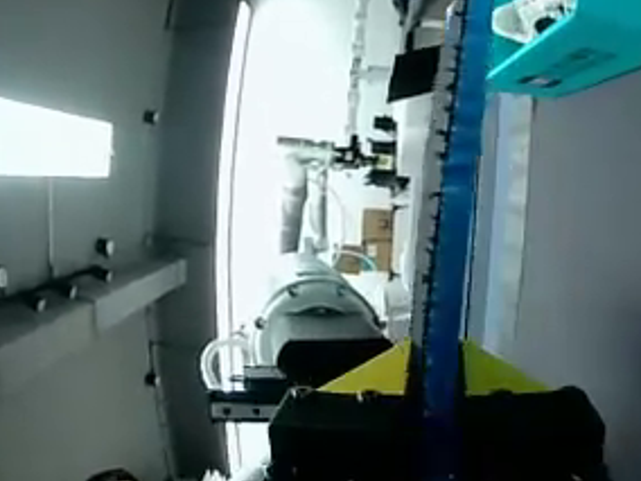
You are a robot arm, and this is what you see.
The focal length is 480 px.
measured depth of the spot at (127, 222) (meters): 4.51
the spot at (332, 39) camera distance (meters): 4.55
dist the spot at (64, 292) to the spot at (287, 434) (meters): 3.71
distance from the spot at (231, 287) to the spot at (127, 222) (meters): 1.34
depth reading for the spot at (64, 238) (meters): 3.47
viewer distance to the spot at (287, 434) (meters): 0.07
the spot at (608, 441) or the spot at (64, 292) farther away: spot at (64, 292)
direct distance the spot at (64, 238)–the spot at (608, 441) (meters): 3.87
